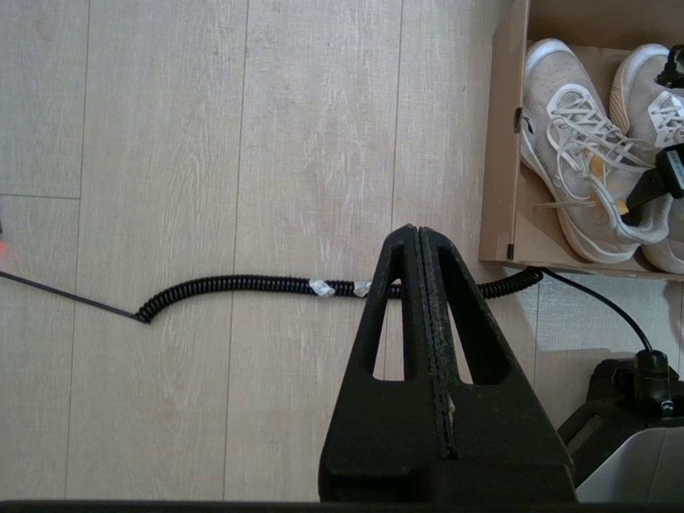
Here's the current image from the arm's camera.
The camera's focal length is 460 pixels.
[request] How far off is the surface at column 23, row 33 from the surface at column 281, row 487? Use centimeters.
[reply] 69.7
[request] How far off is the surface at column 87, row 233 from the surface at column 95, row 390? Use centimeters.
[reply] 21.1
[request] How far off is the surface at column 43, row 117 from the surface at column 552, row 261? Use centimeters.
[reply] 71.4
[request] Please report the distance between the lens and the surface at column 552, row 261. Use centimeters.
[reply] 62.4
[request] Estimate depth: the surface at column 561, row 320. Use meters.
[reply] 0.629
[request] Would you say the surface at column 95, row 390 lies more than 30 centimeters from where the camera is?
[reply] Yes.
